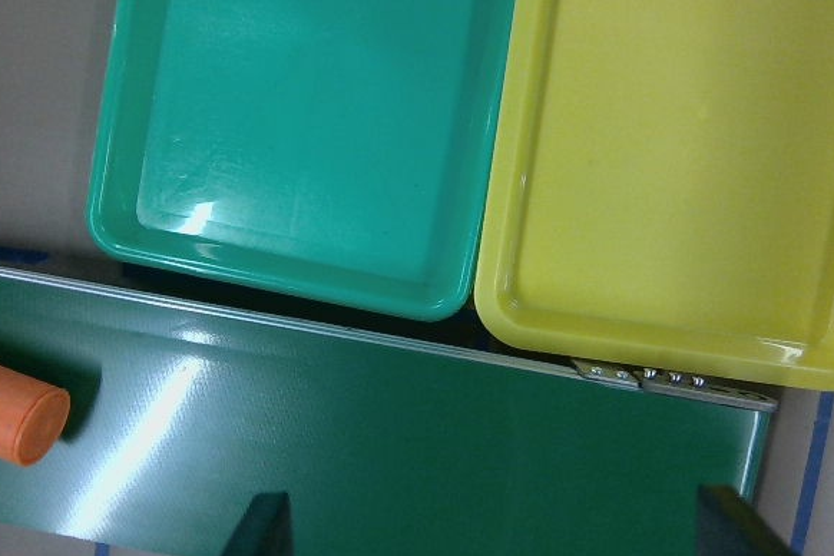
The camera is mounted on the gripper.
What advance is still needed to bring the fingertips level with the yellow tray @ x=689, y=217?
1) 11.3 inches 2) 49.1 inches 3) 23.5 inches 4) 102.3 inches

1

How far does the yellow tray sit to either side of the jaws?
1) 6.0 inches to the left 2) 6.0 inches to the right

2

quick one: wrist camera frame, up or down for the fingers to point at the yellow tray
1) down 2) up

2

